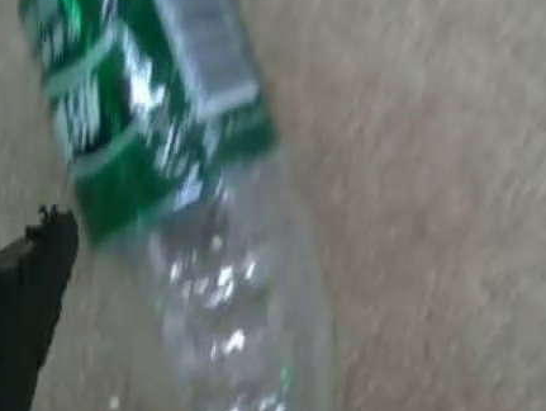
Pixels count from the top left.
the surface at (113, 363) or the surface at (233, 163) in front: The surface at (233, 163)
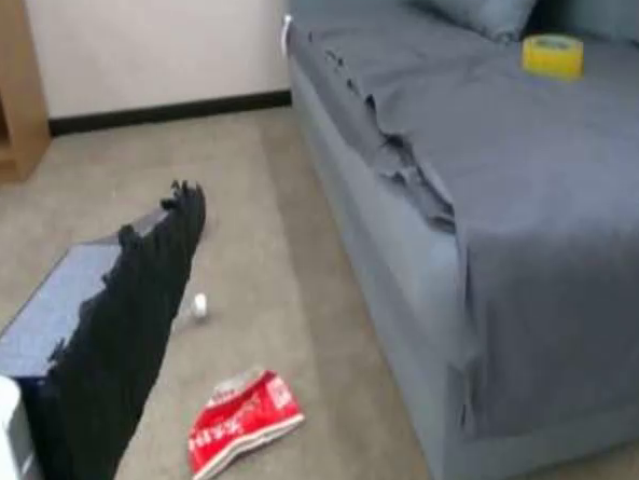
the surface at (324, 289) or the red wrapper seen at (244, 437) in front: The red wrapper seen at (244, 437)
